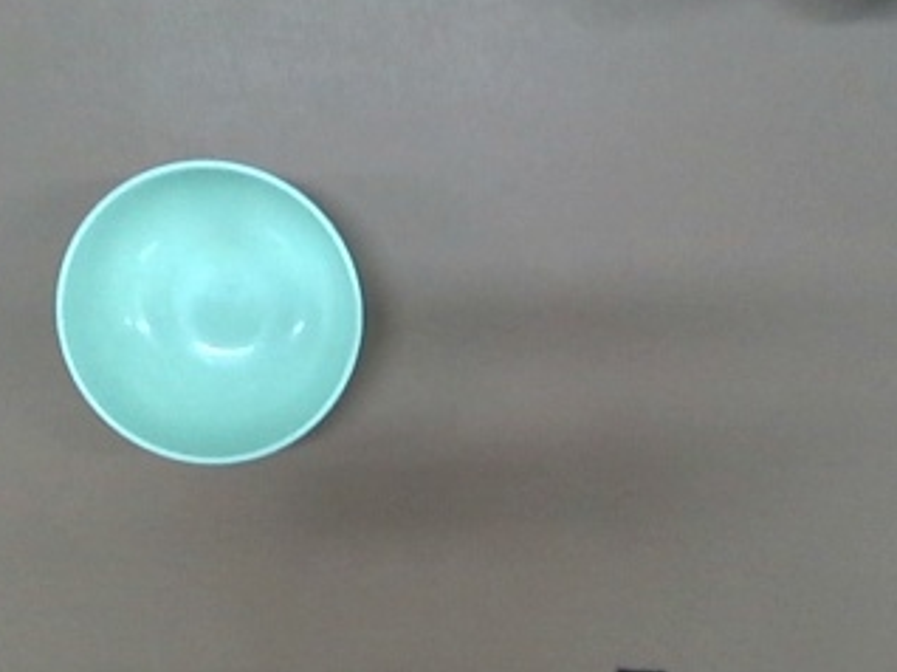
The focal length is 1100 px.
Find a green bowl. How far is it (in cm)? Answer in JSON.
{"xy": [212, 317], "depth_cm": 52.3}
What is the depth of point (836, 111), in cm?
50.8
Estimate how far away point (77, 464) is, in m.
0.548
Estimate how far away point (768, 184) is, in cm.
51.5
